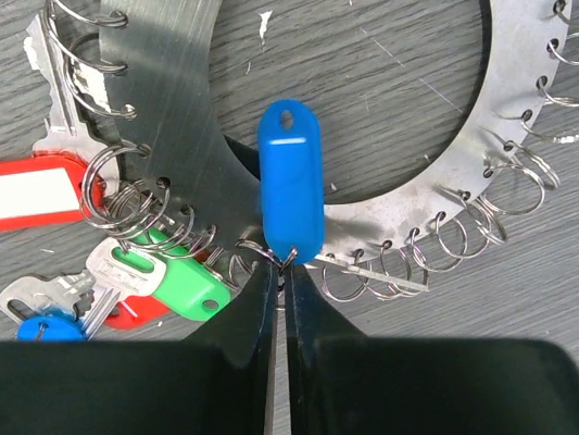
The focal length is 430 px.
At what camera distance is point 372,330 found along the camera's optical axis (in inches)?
7.48

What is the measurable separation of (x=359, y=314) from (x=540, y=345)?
152 mm

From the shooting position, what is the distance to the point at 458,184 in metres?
0.155

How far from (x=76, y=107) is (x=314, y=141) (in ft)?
0.221

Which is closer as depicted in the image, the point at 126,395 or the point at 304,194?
the point at 126,395

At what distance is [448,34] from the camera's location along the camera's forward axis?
0.430ft

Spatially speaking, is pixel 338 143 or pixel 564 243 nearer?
pixel 338 143

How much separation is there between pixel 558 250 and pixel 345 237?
0.333ft

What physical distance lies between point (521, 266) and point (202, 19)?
164mm

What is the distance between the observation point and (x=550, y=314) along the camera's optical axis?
20.7 centimetres

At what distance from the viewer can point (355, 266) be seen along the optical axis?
168 millimetres

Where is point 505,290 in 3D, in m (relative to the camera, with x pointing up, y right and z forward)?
(-0.033, 0.098, 0.193)

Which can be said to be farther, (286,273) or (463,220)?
(463,220)

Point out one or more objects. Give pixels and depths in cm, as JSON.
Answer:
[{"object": "blue tag", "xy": [291, 185], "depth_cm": 12.4}, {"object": "plate", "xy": [168, 83], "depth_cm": 11.6}]

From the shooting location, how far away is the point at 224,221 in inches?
5.55

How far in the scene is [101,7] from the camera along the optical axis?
10.6 centimetres

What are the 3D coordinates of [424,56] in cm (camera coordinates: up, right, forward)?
(5.1, 4.2, 13.3)

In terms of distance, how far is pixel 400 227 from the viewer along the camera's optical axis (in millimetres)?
160
